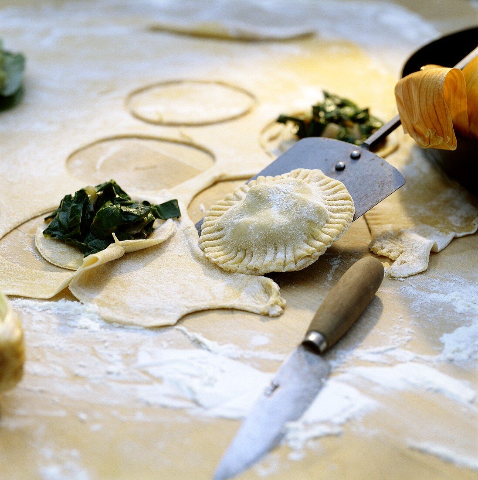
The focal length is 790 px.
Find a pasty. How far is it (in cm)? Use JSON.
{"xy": [277, 223], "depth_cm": 49.4}
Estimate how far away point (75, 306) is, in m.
0.48
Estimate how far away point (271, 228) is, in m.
0.49
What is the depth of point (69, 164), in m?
0.64
